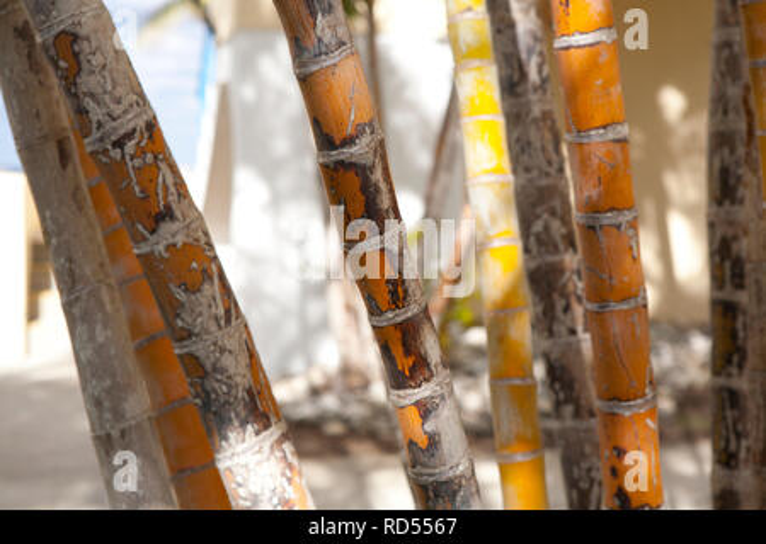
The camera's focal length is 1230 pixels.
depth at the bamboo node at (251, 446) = 1010mm
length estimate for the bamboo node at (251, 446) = 65mm
